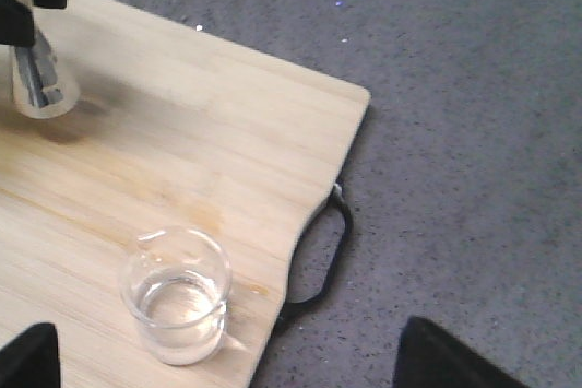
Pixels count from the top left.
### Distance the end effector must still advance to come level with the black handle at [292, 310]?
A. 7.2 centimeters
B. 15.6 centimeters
B

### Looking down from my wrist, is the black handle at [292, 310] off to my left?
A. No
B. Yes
A

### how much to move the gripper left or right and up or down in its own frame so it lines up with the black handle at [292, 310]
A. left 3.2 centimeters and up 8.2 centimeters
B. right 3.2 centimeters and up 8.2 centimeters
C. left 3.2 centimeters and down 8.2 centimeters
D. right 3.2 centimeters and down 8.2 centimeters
D

